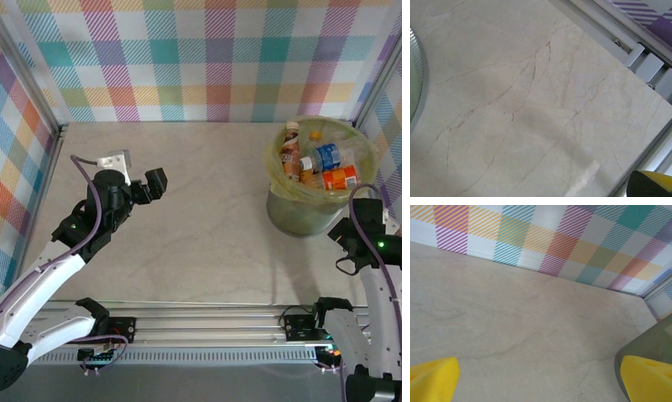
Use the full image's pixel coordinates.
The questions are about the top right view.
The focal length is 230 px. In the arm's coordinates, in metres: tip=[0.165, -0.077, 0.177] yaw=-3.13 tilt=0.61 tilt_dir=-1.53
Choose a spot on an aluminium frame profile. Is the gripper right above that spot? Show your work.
Aluminium frame profile: at (653, 63)
Where the gripper would land: (518, 150)
Gap right in the picture ~ 0.170 m
Gap up in the picture ~ 0.103 m
Picture right, in the arm's axes = (cos(yaw), sin(yaw)) = (cos(-3.13), sin(-3.13)) = (-1.000, -0.012)
Picture up, in the arm's axes = (-sin(yaw), cos(yaw)) = (0.012, -1.000)
Move = gap right * picture right + gap up * picture up = 0.170 * (-1.000, -0.012) + 0.103 * (0.012, -1.000) = (-0.169, -0.105) m
New position = tip + move = (0.165, -0.077) + (-0.169, -0.105) = (-0.004, -0.182) m
Length of the move = sqrt((-0.169)**2 + (-0.105)**2) = 0.199 m
Lined up (within 0.02 m)? 0.199 >= 0.02, so no
